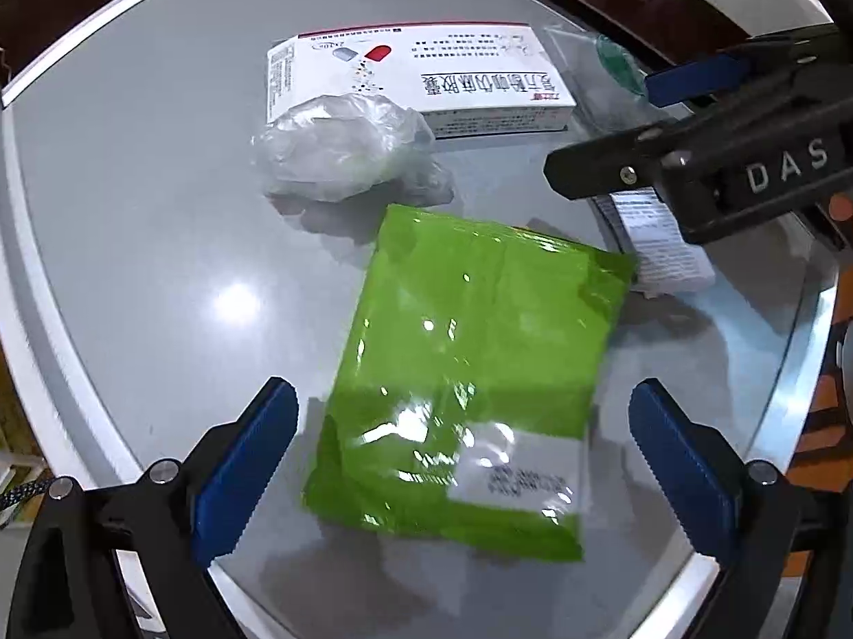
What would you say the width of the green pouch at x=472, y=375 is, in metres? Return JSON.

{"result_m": 0.079}

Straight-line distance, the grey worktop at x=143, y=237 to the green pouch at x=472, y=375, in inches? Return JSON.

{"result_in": 5.9}

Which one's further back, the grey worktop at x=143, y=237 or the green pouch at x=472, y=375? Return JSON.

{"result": "grey worktop"}

